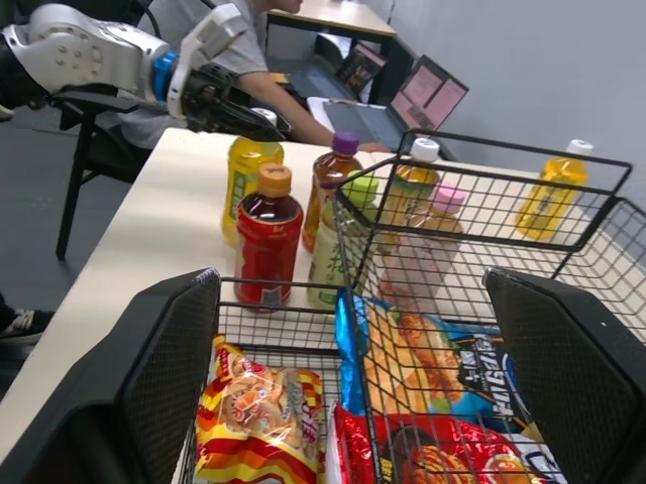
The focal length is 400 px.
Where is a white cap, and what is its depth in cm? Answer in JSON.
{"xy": [425, 150], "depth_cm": 43.5}
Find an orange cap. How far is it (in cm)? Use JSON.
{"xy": [275, 176], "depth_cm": 32.5}
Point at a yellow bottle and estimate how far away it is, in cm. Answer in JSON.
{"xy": [539, 217], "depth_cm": 60.7}
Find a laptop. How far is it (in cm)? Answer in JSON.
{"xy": [431, 93], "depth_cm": 115.9}
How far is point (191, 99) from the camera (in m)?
0.37
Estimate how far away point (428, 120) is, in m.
1.14
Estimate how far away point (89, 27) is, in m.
0.34
